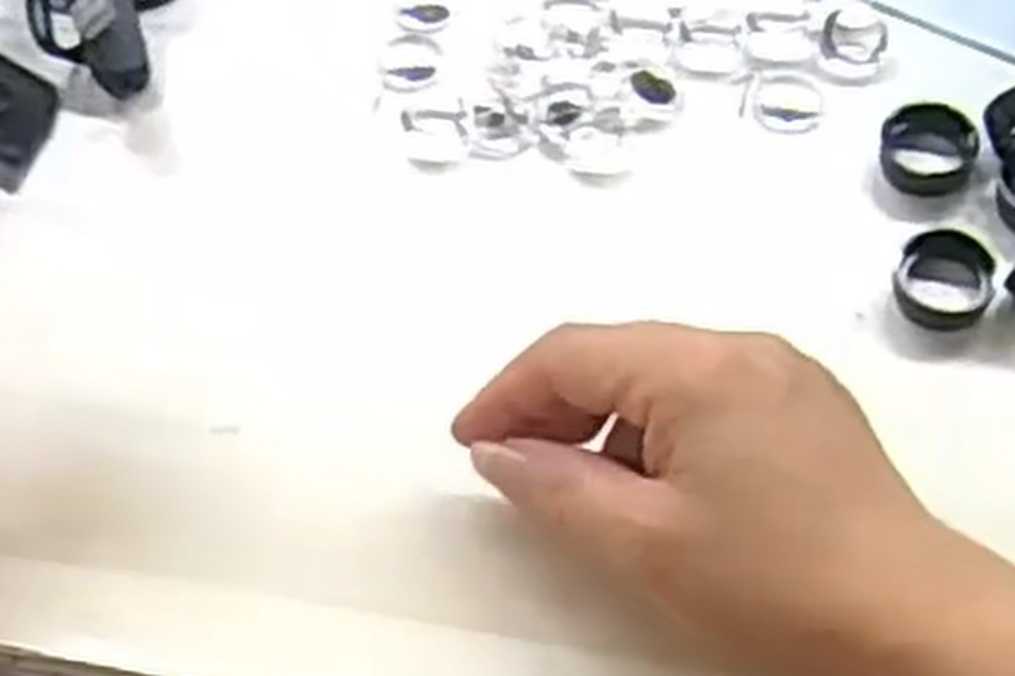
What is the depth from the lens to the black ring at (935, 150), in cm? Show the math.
Edges: (879, 150), (980, 150)
Physical span across the view ≈ 3.0 cm
Span in the image = 980 - 879 = 101 px
Focal length ≈ 1440 px
Distance from the camera = focal length · physical span / span in the image = 1440 · 3.0 / 101 = 42.8 cm
